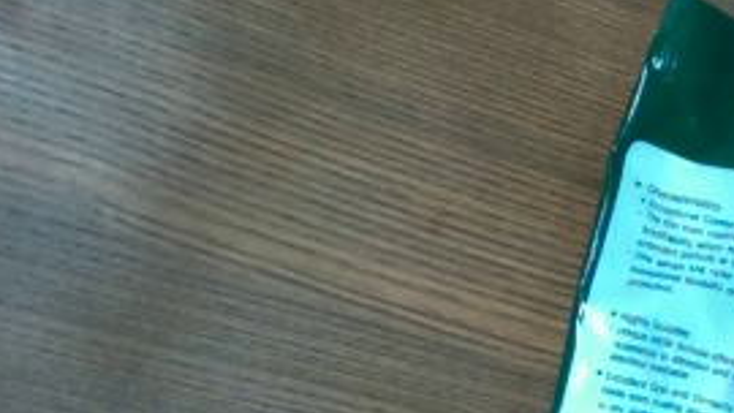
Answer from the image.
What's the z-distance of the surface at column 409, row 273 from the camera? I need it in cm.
23.1 cm
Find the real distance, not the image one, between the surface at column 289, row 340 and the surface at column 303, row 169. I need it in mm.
44 mm
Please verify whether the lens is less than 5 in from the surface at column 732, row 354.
No
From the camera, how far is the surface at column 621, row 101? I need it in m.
0.232 m
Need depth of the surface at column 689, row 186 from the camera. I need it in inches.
8.6 in
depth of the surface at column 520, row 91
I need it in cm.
23.4 cm
